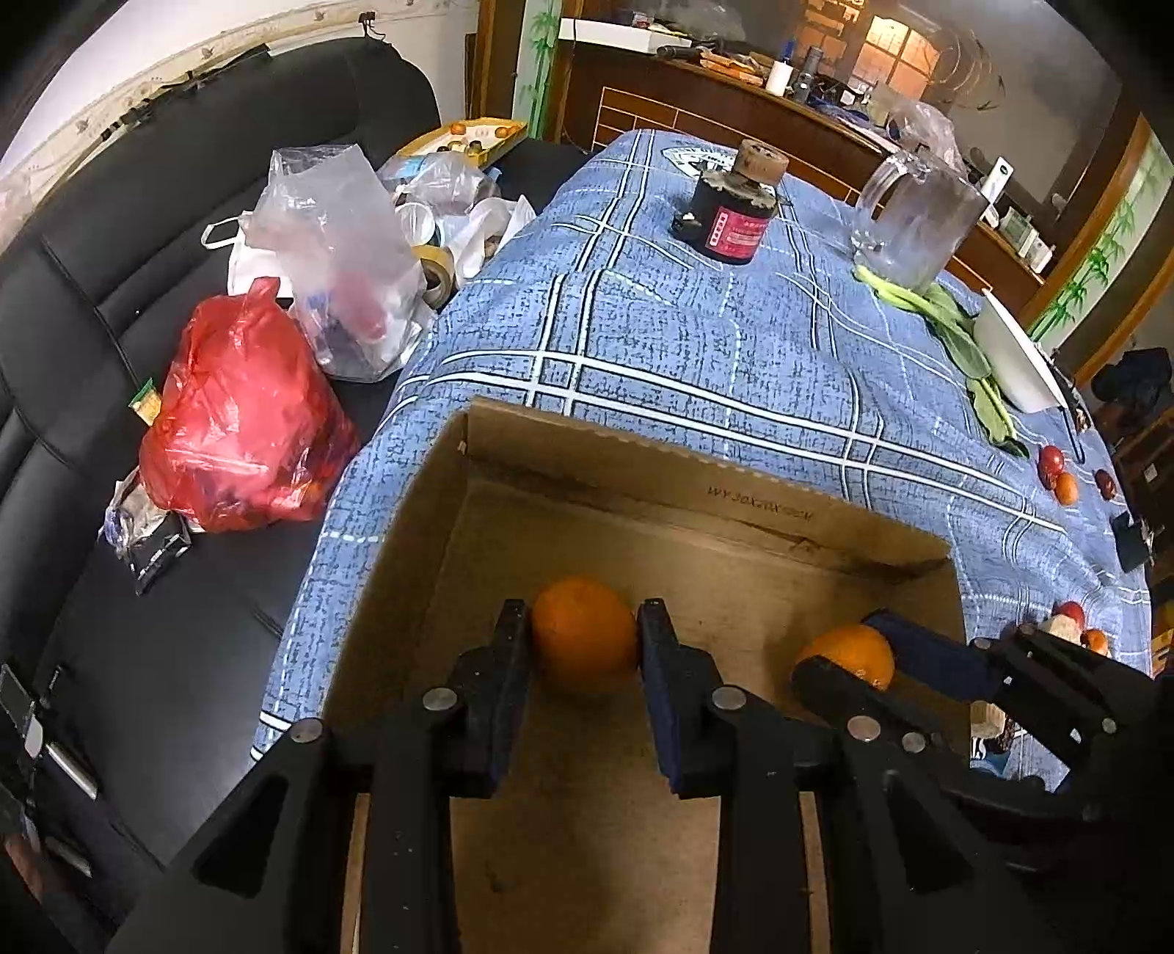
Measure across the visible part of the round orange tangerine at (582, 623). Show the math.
True size ≈ 3.1 cm
Endpoints: (577, 575), (591, 692)
Size in the image = √((591 − 577)² + (692 − 575)²) = 118 px
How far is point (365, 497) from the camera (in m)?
0.149
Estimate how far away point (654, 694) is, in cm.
8.9
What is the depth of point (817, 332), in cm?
24.8
